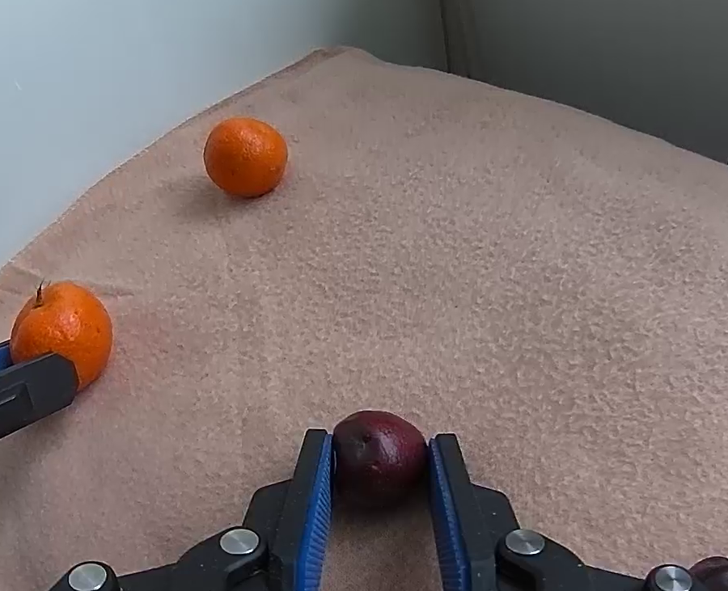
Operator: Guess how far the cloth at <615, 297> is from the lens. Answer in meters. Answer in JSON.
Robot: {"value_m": 0.143}
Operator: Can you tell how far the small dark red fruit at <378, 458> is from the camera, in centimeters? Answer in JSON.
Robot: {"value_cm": 11.1}
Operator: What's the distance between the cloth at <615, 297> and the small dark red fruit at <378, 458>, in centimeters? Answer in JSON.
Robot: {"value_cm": 9.0}
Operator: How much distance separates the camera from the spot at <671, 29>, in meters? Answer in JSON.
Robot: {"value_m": 0.249}
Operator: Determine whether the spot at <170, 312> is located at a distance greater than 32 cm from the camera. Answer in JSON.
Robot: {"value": false}
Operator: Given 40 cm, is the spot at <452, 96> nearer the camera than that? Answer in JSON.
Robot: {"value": true}
